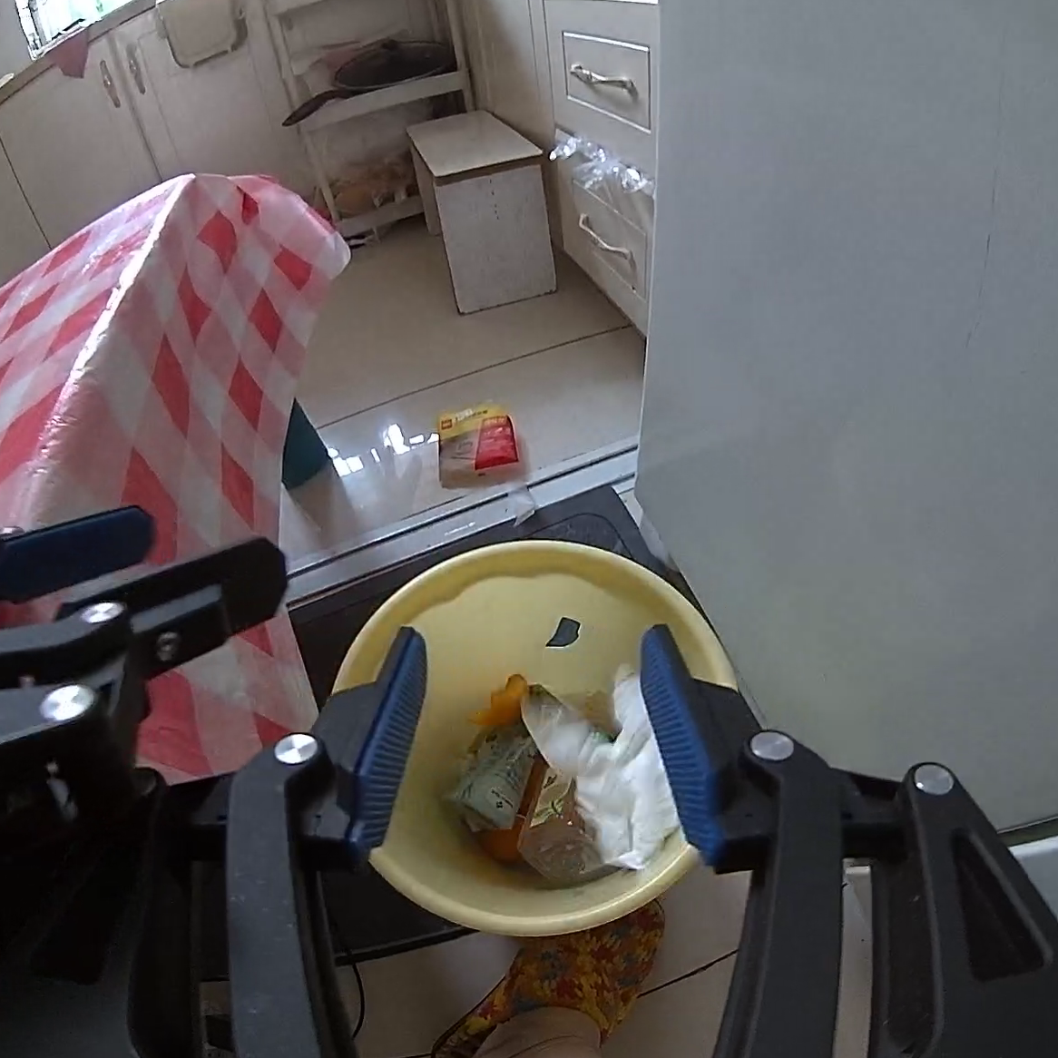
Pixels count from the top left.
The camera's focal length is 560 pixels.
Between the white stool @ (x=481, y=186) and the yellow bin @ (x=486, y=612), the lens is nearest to the yellow bin.
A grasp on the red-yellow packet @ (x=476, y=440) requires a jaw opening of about 10.2 centimeters.
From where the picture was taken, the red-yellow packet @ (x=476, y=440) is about 70.6 centimeters away.
